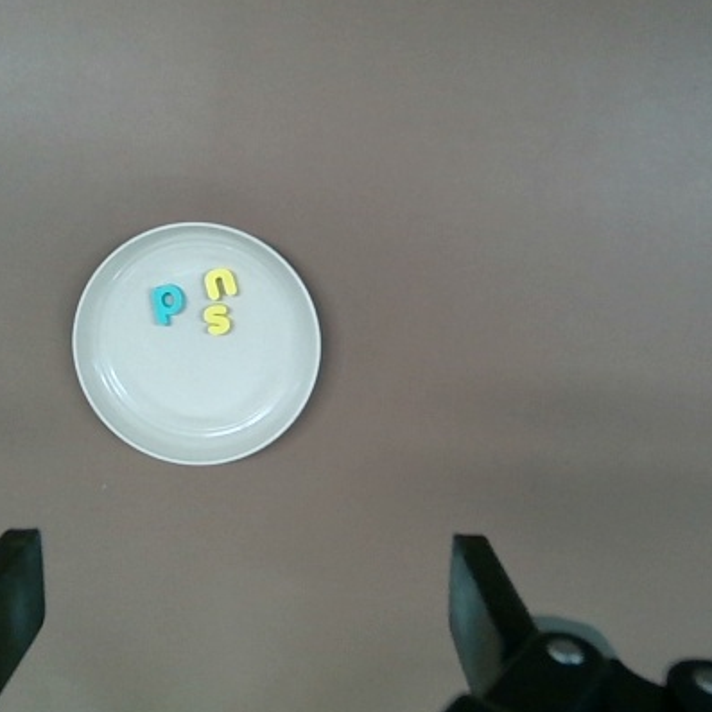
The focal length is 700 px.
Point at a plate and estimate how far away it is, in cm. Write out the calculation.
Location: (196, 338)
Edges: (72, 343), (320, 343)
Size in pixels = 320 − 72 = 248 px
Actual size ≈ 19.9 cm
Distance = focal length × actual size ÷ size in pixels = 700 × 19.9 ÷ 248 = 56.2 cm
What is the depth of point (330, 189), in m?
0.563
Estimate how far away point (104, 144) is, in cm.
56.1
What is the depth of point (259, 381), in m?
0.578
